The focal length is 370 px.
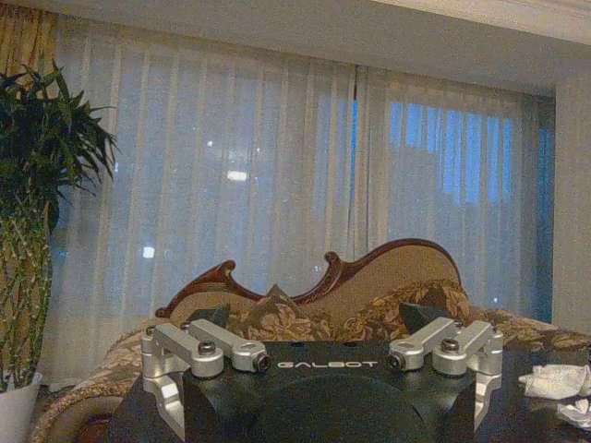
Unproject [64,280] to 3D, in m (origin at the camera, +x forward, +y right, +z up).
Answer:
(2.313, -1.491, -0.345)

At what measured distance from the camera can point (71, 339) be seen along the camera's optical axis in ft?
7.571

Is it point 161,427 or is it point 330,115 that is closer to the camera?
point 161,427

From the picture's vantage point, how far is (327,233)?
269.4 centimetres

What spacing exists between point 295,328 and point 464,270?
182.8cm

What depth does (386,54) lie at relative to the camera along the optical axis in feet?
7.865

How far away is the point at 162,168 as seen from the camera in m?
2.489

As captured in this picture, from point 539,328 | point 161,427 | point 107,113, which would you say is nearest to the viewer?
point 161,427

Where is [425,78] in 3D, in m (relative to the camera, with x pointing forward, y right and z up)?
(2.954, 1.047, 1.205)

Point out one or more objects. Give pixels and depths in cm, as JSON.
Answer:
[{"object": "sofa", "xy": [369, 309], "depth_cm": 183.2}]

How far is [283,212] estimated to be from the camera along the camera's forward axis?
2.656m

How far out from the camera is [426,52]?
231.0cm

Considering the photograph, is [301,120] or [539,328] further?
[301,120]

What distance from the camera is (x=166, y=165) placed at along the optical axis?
8.183 feet

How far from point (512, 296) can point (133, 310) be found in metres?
2.904

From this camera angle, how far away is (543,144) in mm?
3112

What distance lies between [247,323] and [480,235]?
220.9cm

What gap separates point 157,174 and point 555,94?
2864 mm
